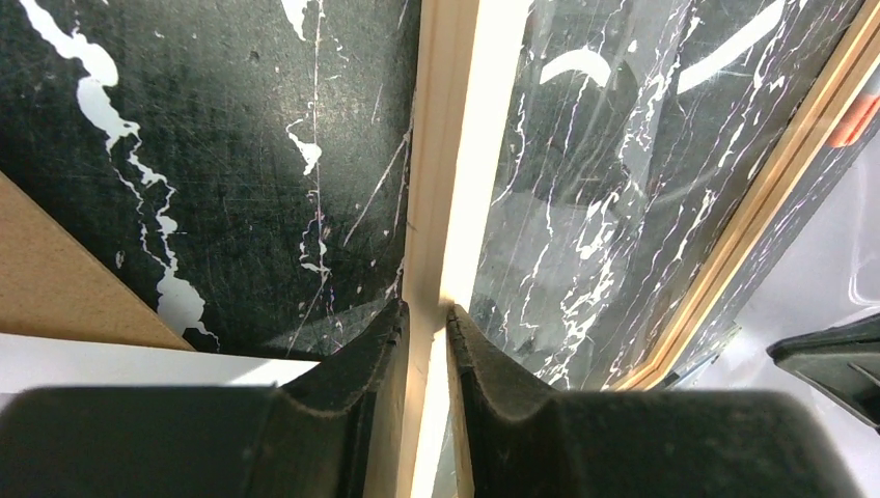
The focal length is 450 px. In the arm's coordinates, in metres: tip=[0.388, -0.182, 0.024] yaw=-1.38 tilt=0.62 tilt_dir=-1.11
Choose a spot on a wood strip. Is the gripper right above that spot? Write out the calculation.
Wood strip: at (851, 66)
Where the gripper would land: (424, 306)
Offset right in the picture ≈ 0.352 m
Offset up in the picture ≈ 0.009 m
Picture right, in the arm's axes = (cos(yaw), sin(yaw)) = (cos(-1.38), sin(-1.38)) = (0.190, -0.982)
Picture up, in the arm's axes = (-sin(yaw), cos(yaw)) = (0.982, 0.190)
Move = offset right * picture right + offset up * picture up = 0.352 * (0.190, -0.982) + 0.009 * (0.982, 0.190) = (0.076, -0.344) m
Target = tip + move = (0.388, -0.182) + (0.076, -0.344) = (0.464, -0.526) m
Length of the move = sqrt(0.076^2 + (-0.344)^2) = 0.352 m
Lined up (within 0.02 m)? 0.352 >= 0.02, so no
